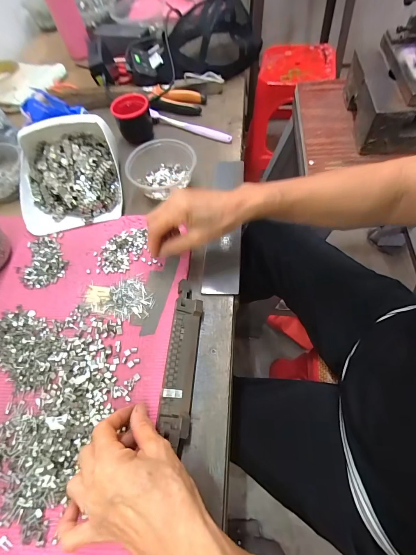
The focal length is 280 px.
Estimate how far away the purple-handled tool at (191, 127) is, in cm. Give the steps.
Edges: (149, 114), (232, 141)
Actual span across the line of sight ≈ 16.3 cm
Span in pixels = √((232 - 149)² + (141 - 114)²) = 87 px
Distance from the camera = focal length · actual span / span in pixels = 280 · 16.3 / 87 = 52.5 cm
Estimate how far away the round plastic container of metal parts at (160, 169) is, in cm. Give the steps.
Edges: (124, 167), (195, 166)
Actual span across the line of sight ≈ 11.3 cm
Span in pixels = √((195 - 124)² + (167 - 166)²) = 71 px
Distance from the camera = focal length · actual span / span in pixels = 280 · 11.3 / 71 = 44.6 cm
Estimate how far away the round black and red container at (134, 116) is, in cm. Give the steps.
Edges: (131, 93), (132, 144)
Actual span across the line of sight ≈ 9.7 cm
Span in pixels = √((132 - 131)² + (144 - 93)²) = 51 px
Distance from the camera = focal length · actual span / span in pixels = 280 · 9.7 / 51 = 53.3 cm
